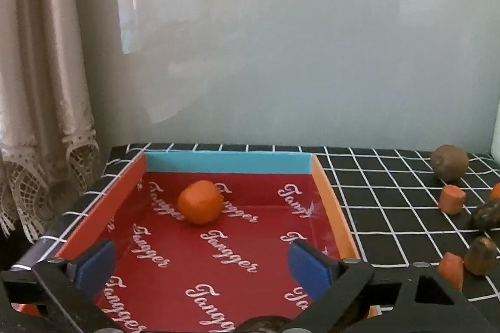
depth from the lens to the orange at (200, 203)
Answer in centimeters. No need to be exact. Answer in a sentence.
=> From where the picture was taken, the orange at (200, 203) is about 28 centimeters away.
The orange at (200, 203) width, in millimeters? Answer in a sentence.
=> Side to side, the width of the orange at (200, 203) is about 40 millimeters.
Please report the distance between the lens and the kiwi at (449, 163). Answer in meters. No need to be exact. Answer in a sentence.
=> The z-distance from the camera to the kiwi at (449, 163) is 0.31 meters.
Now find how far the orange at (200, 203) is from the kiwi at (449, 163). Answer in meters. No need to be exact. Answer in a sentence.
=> The segment joining the kiwi at (449, 163) and the orange at (200, 203) has a length of 0.31 meters.
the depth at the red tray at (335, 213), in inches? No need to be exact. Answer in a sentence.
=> The camera is separated from the red tray at (335, 213) by 8 inches.
